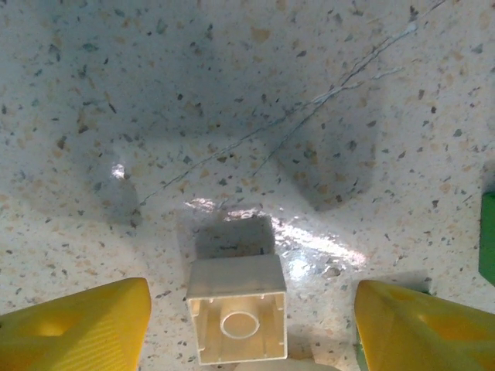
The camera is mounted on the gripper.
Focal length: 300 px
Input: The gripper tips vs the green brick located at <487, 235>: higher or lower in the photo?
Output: Lower.
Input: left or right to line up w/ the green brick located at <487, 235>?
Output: Right.
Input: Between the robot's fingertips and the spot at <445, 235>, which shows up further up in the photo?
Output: The spot at <445, 235>.
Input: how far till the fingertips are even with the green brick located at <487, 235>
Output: 26 millimeters.
